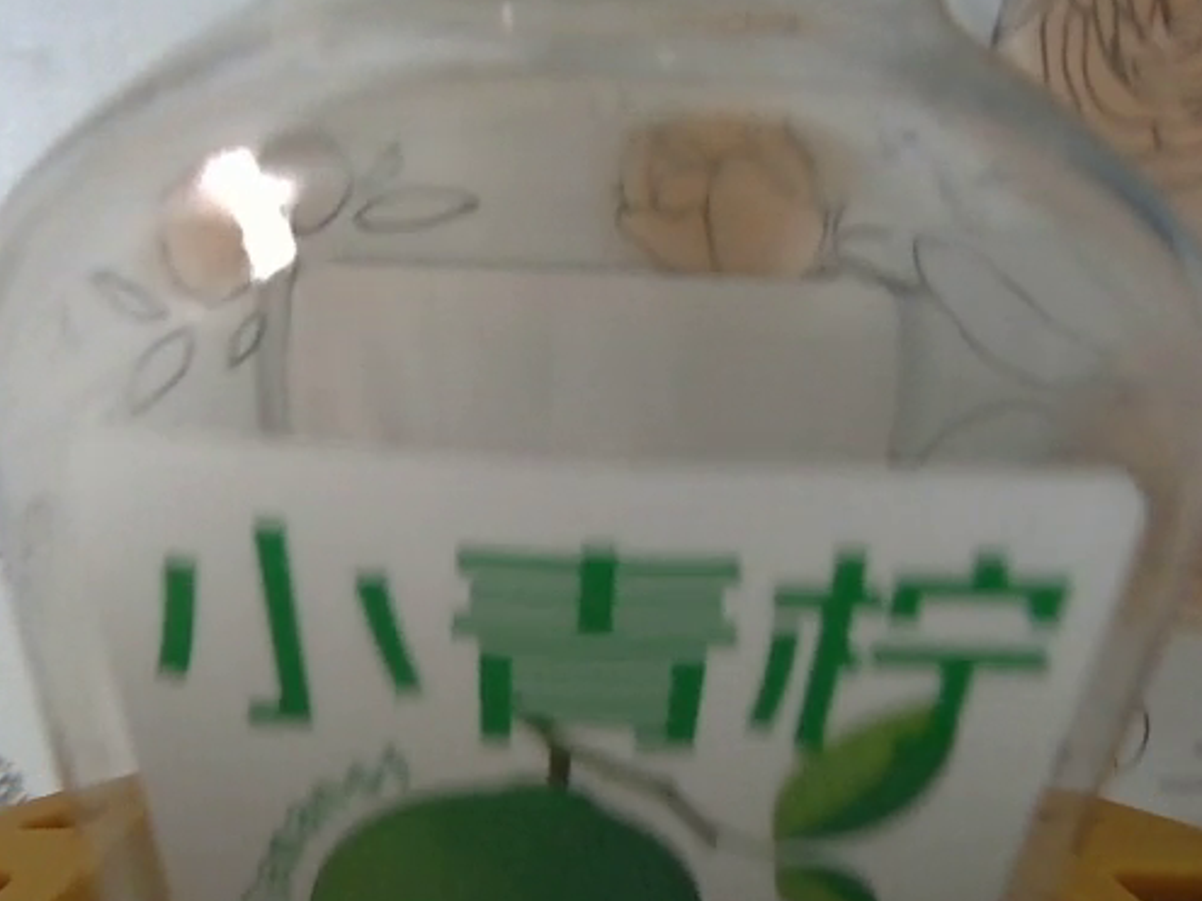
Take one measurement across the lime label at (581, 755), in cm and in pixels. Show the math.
Real size ~ 5.2 cm
Edge pixels: (134, 737), (1049, 774)
Size in pixels = sqrt((1049 - 134)**2 + (774 - 737)**2) = 916 px
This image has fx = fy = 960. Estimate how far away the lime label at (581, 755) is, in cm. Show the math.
Distance = focal length * real size / size in pixels = 960 * 5.2 / 916 = 5.4 cm
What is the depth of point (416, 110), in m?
0.077
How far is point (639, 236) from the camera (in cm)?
8.1
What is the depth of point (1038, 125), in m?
0.077
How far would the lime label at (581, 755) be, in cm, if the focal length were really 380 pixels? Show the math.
Distance = focal length * real size / size in pixels = 380 * 5.2 / 916 = 2.2 cm
